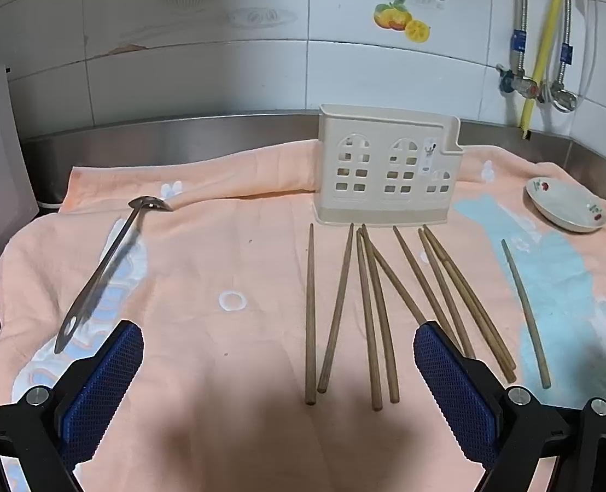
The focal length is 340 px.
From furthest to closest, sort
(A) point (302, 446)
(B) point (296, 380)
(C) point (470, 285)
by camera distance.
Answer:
1. (C) point (470, 285)
2. (B) point (296, 380)
3. (A) point (302, 446)

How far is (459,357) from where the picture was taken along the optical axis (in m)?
0.09

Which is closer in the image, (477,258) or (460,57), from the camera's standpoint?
(477,258)

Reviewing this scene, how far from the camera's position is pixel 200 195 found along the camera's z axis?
1.437 ft

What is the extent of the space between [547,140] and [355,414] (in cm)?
68.6

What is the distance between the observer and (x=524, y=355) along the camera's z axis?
26.2 centimetres

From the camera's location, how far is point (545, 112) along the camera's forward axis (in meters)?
0.55

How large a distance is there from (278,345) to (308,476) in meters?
0.11

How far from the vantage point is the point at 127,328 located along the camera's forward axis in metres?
0.10

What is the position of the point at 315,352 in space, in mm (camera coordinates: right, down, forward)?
(11, 88, 269)

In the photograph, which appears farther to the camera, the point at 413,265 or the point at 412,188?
the point at 412,188

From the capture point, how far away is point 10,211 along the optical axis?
0.32 meters

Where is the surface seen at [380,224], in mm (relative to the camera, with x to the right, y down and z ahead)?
(101, -28, 433)

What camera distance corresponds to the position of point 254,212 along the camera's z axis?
1.440 feet

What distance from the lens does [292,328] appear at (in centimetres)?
28.7

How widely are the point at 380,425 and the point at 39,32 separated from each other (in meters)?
0.64

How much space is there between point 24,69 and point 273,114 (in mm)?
411

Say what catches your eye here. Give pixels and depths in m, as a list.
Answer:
- fanned chopsticks [377, 314]: 0.309 m
- towel [221, 450]: 0.192 m
- cream utensil holder [388, 166]: 0.388 m
- metal spoon [79, 308]: 0.272 m
